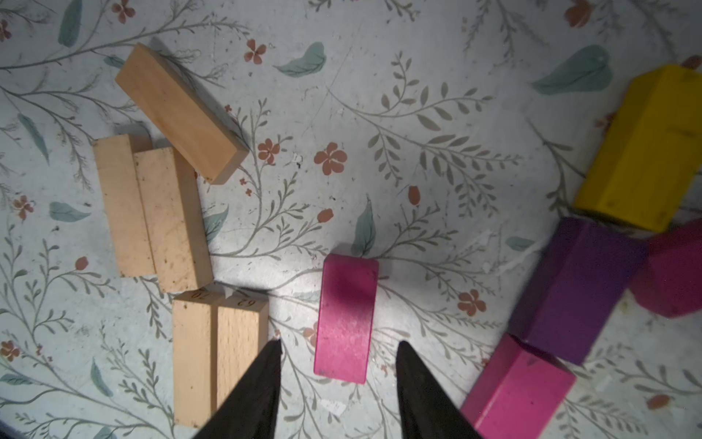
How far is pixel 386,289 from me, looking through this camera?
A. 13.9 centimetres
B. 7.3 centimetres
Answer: A
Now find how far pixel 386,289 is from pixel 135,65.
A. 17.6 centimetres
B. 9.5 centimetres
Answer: A
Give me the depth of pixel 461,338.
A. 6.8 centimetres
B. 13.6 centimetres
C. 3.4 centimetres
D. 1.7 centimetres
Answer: B
